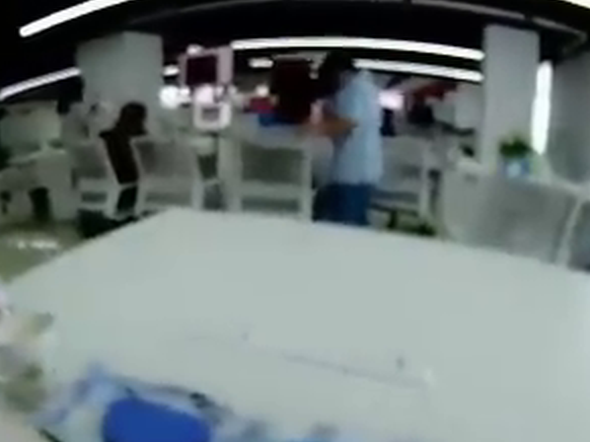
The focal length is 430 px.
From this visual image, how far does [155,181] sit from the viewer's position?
2.744 metres

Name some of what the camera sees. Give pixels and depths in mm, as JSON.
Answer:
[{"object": "disc packet", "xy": [153, 430], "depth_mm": 331}]

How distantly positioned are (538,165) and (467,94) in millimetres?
2966

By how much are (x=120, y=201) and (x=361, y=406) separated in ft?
8.977

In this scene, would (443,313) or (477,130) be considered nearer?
(443,313)

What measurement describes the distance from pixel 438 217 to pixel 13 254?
131.82 inches

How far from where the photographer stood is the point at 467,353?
0.503 meters

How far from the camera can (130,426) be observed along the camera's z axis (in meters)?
0.331

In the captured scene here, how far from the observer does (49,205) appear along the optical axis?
413.0cm

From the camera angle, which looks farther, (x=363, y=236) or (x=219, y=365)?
(x=363, y=236)

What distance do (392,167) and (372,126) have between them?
519 millimetres

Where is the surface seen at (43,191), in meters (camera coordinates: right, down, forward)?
(-2.663, -0.454, 4.090)

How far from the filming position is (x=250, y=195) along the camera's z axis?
2691 mm

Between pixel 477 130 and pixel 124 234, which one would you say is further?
pixel 477 130

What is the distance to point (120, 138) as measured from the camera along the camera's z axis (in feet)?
8.913

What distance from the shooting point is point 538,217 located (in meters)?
1.605

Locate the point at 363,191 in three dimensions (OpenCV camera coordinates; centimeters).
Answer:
(42.9, -19.3, 268.4)

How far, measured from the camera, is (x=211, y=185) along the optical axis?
114.68 inches
